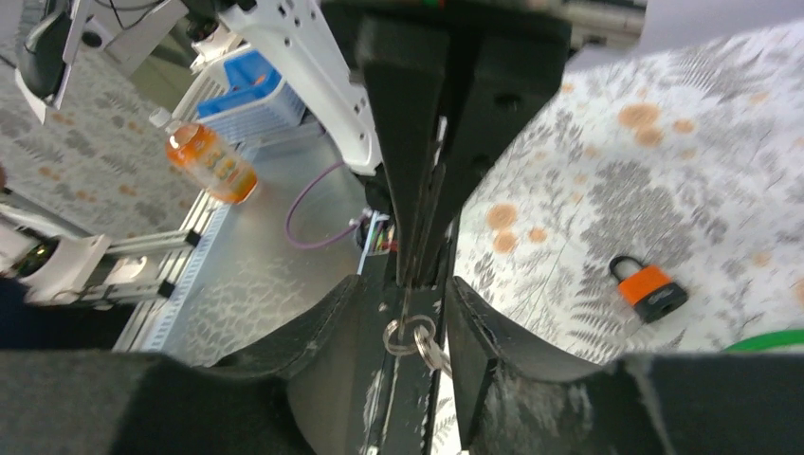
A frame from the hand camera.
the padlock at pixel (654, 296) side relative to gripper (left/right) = right
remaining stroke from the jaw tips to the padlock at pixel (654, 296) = 4.4 in
